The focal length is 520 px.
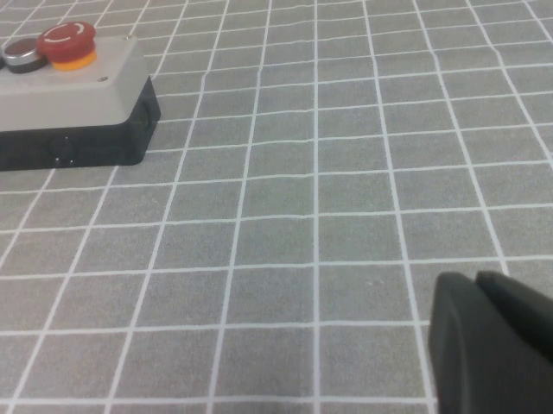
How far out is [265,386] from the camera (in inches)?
9.35

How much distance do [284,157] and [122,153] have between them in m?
0.114

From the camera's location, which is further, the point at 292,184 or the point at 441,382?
the point at 292,184

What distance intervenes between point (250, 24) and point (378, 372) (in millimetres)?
388

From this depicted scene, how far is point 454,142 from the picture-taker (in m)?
0.345

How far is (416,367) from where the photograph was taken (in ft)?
0.769

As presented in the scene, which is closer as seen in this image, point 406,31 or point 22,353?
point 22,353

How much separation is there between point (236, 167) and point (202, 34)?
8.68 inches

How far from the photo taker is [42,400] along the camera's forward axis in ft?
0.814

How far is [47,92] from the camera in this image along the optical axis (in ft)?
1.103

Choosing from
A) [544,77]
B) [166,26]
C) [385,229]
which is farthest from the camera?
[166,26]

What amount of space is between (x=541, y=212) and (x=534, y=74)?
150 millimetres

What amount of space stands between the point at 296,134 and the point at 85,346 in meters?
0.200

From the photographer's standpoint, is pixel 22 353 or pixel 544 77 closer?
pixel 22 353

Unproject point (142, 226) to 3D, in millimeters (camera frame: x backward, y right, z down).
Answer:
(-327, -79, 9)

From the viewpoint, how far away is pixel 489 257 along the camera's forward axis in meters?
0.274

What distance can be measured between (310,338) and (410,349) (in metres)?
0.046

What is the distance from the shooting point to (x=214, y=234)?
313mm

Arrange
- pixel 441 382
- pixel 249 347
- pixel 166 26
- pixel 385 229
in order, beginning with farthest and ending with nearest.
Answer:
1. pixel 166 26
2. pixel 385 229
3. pixel 249 347
4. pixel 441 382

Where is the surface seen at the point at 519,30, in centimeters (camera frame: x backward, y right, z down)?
(-44.1, 21.0, -15.3)

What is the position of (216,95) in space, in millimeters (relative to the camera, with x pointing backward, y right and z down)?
(-428, -43, -97)

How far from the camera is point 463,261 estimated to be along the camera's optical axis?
0.899 ft

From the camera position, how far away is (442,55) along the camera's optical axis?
0.427m
